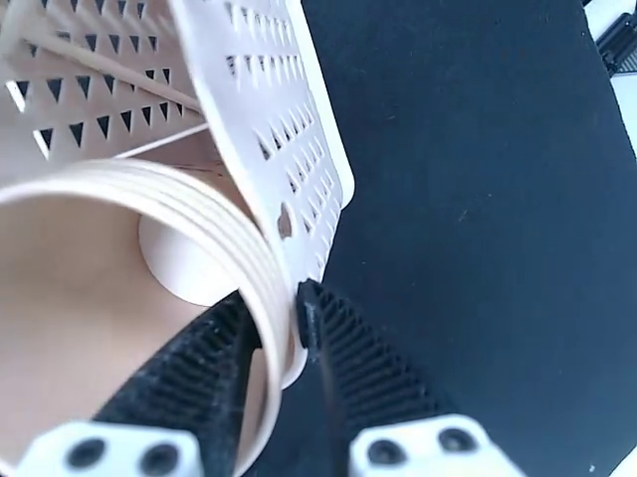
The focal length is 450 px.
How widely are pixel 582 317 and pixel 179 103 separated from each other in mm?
375

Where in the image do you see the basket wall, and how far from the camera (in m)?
(261, 118), 0.160 m

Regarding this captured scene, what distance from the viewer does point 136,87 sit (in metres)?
0.22

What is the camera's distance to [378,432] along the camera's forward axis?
0.08m

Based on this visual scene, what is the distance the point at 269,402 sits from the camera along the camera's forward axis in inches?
4.65

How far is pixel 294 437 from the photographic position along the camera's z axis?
1.078ft

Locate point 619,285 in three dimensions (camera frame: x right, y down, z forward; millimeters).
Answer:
(277, 48, 409)

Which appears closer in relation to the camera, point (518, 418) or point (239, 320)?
point (239, 320)

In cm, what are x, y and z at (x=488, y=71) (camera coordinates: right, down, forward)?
(12.4, -11.4, 32.0)

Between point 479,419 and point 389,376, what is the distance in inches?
13.13

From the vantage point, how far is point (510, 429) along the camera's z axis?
39.4 cm

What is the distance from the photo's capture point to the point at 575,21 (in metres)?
0.34

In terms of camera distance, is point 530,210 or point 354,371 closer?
point 354,371

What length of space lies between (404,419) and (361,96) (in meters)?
0.24

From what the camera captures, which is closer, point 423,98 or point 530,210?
point 423,98

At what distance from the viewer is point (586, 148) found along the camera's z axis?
0.37m

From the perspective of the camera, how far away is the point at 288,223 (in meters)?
0.15
